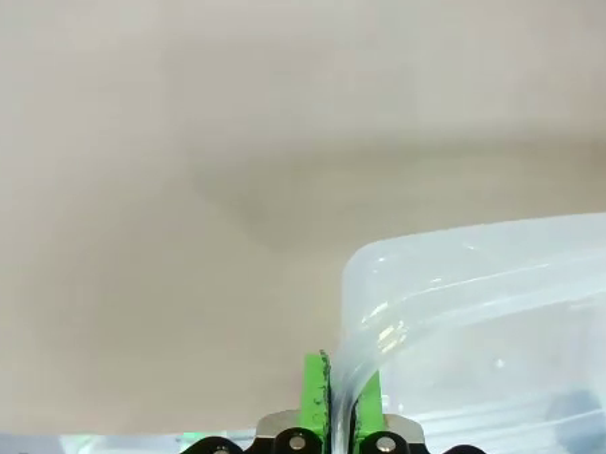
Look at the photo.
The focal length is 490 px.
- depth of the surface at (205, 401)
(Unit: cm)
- 42.2 centimeters
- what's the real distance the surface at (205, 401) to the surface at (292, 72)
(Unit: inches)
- 11.6 inches
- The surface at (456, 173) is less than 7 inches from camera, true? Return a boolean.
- false
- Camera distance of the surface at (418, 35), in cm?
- 33.2 centimeters
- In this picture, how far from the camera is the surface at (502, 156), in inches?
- 14.4 inches
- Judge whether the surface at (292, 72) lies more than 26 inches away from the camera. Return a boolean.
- false
